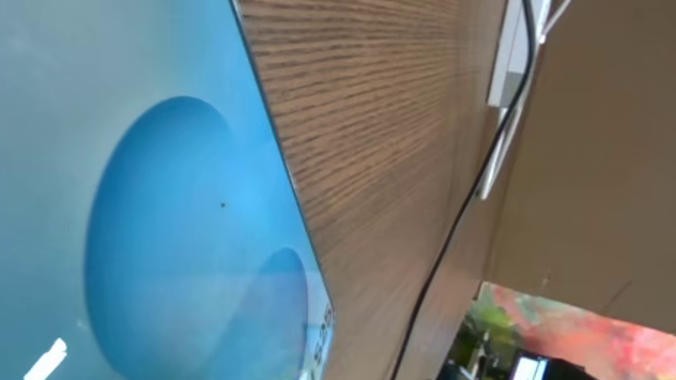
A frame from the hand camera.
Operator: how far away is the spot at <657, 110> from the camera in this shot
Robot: 69.9 centimeters.
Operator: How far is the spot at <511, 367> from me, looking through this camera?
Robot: 232.7 centimeters.
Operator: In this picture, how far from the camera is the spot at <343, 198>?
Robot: 16.1 centimeters.
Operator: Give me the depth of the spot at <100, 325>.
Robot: 7.7 centimeters.
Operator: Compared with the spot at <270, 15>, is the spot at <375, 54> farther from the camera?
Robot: Yes.
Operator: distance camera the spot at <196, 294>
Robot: 9.8 centimeters.
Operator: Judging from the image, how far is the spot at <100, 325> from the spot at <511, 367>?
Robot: 258.6 centimeters.
